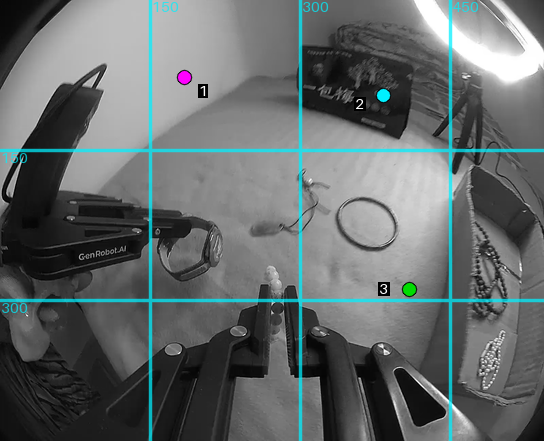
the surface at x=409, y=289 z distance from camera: 16 centimeters
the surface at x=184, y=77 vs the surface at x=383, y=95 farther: the surface at x=184, y=77
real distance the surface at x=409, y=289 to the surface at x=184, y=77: 61 centimeters
